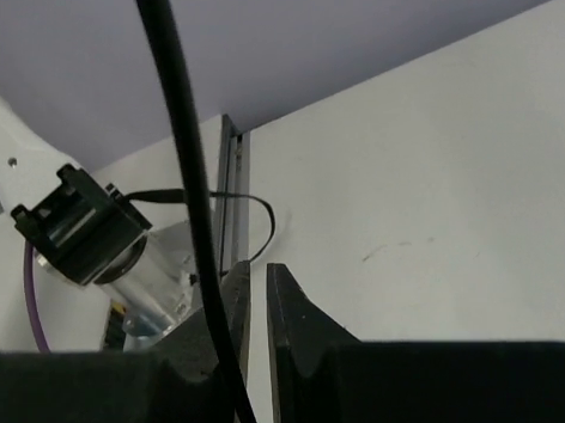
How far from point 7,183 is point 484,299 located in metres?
0.356

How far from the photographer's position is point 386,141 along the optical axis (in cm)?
48.7

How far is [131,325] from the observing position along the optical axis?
44.5cm

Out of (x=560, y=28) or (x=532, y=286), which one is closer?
(x=532, y=286)

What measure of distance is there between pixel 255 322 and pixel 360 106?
0.912ft

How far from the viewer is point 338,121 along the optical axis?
1.788 ft

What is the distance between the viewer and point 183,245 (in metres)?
0.497

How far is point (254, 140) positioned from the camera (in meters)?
0.598

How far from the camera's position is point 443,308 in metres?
0.343

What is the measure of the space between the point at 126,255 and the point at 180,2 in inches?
12.55

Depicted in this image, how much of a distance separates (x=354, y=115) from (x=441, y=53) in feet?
0.406

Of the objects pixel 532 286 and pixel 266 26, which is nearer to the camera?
pixel 532 286

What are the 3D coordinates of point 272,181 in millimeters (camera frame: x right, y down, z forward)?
(-12, -34, 527)

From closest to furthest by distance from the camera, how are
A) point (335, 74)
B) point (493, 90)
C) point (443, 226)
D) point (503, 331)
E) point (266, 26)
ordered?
point (503, 331)
point (443, 226)
point (493, 90)
point (266, 26)
point (335, 74)

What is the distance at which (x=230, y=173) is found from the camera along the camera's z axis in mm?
576

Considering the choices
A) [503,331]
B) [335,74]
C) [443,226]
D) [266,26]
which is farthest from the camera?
[335,74]

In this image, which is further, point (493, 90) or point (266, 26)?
point (266, 26)

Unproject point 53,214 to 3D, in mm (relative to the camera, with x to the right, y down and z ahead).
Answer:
(-174, 2, 348)

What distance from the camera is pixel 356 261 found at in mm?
405

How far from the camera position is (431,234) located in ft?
1.276

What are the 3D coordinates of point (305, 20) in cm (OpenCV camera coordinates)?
(2.8, -23.1, 56.4)

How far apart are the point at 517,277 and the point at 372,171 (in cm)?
17.4

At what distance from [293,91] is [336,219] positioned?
0.252 metres
